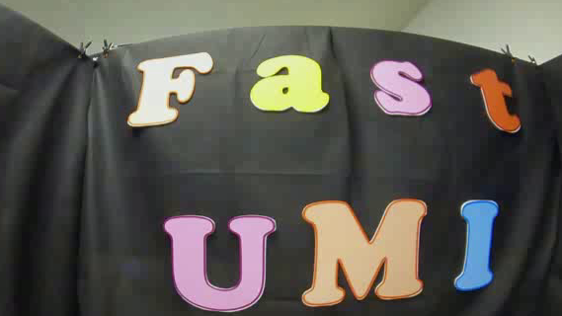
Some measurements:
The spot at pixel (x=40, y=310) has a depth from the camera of 54.5 cm.
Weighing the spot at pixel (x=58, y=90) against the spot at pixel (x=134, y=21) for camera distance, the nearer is the spot at pixel (x=58, y=90).
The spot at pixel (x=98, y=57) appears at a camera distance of 111.7 cm.
